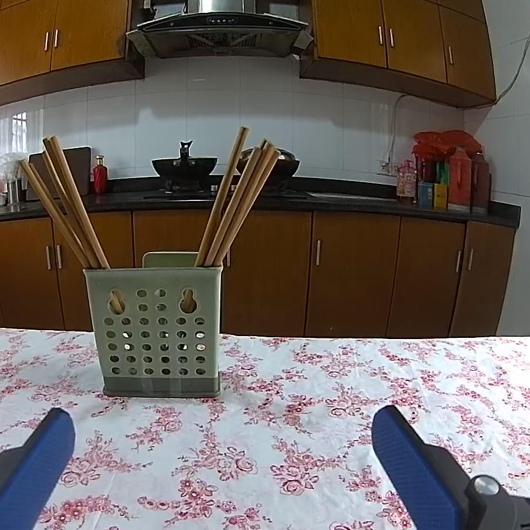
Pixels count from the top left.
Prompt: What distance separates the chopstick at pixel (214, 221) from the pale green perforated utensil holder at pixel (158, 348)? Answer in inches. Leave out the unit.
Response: 5.2

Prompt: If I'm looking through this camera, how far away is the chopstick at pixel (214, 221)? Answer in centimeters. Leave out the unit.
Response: 29.5

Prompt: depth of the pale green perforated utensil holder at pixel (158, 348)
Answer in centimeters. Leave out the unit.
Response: 34.4

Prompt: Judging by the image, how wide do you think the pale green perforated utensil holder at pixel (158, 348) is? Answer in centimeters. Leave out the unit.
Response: 12.2

